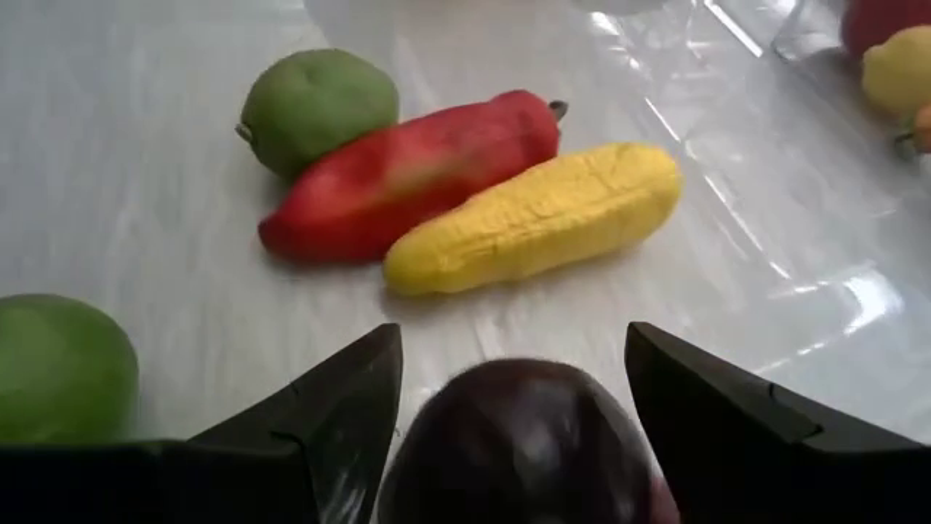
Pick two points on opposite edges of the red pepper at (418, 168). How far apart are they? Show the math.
Actual span ≈ 12.9 cm
Endpoints: (275, 252), (539, 98)
Apparent span = sqrt((539 - 275)^2 + (252 - 98)^2) = 306 px
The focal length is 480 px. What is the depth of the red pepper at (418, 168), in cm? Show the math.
Distance = focal length * actual span / apparent span = 480 * 12.9 / 306 = 20.2 cm
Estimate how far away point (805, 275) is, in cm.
22.1
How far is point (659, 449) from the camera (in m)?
0.092
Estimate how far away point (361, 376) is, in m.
0.079
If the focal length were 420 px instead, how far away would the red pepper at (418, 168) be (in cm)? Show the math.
Distance = focal length * actual span / apparent span = 420 * 12.9 / 306 = 17.7 cm
